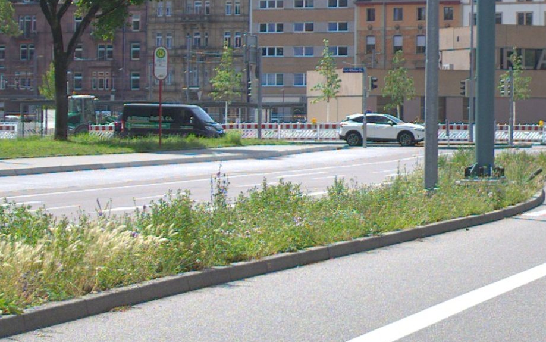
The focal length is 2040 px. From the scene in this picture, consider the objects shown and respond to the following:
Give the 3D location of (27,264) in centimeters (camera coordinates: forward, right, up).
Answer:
(1314, -157, -60)

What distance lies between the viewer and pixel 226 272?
51.7 ft

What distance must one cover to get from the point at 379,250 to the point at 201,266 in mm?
4488

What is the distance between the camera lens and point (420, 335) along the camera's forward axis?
1294cm

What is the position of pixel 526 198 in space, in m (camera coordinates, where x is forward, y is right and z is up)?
(29.77, 3.71, -0.40)

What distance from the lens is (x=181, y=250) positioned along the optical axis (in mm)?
15728

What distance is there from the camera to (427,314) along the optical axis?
1423 cm

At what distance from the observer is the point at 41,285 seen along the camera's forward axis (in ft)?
41.4

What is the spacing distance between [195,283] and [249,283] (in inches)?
33.4

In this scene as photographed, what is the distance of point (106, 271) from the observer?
13998mm

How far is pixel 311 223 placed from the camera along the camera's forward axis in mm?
19414

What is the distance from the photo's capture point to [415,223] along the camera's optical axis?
22.2 meters

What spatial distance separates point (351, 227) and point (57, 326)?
7891mm

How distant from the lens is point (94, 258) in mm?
14142

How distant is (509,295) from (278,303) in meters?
2.13

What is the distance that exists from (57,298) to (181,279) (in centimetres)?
174

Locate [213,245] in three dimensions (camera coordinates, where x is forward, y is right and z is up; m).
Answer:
(15.91, -0.46, -0.57)
